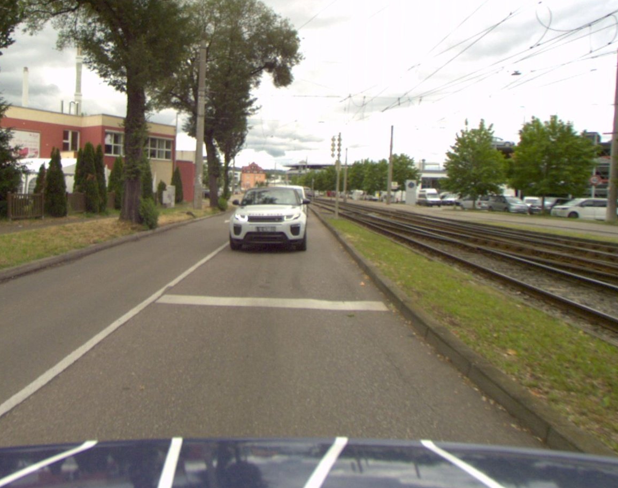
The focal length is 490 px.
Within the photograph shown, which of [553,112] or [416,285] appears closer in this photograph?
[416,285]

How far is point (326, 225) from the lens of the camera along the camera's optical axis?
2251cm

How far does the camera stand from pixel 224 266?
33.7 feet

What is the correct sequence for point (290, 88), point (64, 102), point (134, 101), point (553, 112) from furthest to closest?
point (553, 112), point (64, 102), point (290, 88), point (134, 101)

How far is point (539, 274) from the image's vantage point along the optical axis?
12204mm

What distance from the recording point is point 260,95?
3653 cm

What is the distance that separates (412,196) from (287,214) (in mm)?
66223

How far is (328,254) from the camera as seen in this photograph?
12656 mm

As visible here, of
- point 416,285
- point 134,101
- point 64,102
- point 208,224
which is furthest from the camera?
point 64,102

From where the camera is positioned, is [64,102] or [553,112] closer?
[64,102]

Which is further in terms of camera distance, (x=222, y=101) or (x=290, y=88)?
(x=290, y=88)

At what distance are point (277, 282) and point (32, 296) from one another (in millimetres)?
4136

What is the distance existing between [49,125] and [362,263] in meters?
31.5

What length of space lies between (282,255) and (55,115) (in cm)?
2949

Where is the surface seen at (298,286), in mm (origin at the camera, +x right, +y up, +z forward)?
(-259, -683, 8399)

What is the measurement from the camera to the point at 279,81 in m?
34.9

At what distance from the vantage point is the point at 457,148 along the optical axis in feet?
192

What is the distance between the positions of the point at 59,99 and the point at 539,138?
131 ft

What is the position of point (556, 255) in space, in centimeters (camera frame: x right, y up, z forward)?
(627, -19, 1540)

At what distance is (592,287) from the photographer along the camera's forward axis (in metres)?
10.6

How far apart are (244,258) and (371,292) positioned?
4.16 meters

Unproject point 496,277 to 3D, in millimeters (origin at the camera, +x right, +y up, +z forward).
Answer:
(3724, -629, 11914)

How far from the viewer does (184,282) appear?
867cm
